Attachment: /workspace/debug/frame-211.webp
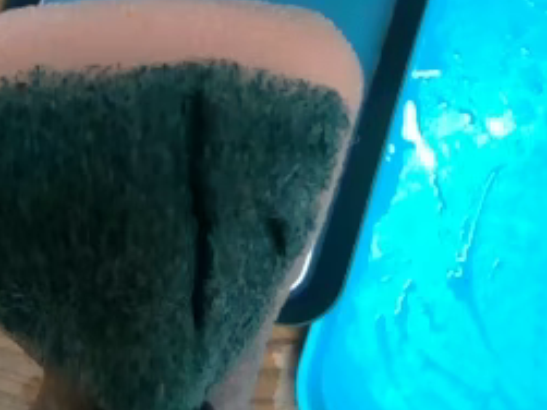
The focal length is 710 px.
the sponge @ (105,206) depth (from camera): 0.076 metres
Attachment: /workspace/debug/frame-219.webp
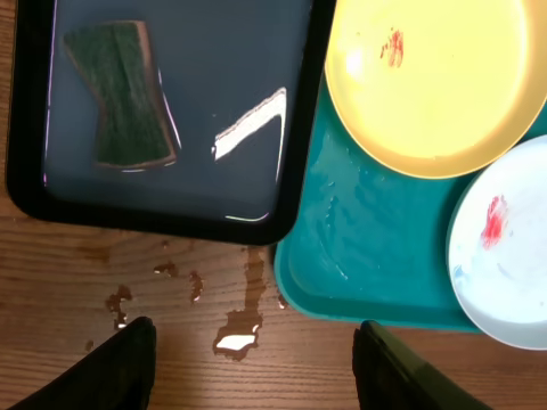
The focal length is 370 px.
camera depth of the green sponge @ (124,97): 0.232 metres
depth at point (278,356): 0.321 metres
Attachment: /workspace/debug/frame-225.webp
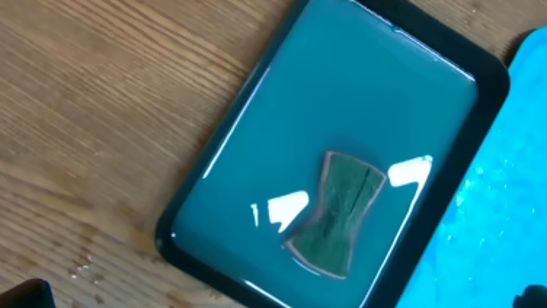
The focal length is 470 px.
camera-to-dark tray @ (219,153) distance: 0.386 metres
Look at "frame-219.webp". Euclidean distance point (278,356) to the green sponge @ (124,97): 0.241 metres
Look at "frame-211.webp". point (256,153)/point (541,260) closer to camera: point (256,153)
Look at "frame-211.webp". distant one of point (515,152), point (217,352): point (515,152)
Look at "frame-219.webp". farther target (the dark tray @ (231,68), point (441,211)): point (441,211)
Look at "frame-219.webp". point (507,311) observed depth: 0.346 metres
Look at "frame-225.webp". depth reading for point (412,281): 0.397 metres
